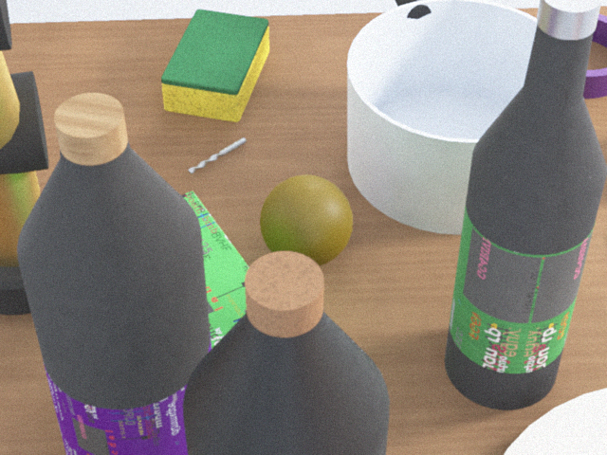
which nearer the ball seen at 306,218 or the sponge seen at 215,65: ball
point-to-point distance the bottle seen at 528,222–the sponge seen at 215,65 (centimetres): 39.7
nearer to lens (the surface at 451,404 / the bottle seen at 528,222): bottle seen at 528,222
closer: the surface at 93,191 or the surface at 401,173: surface at 93,191
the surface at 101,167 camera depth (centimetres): 52.7
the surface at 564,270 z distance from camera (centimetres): 70.2
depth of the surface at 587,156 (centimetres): 65.7
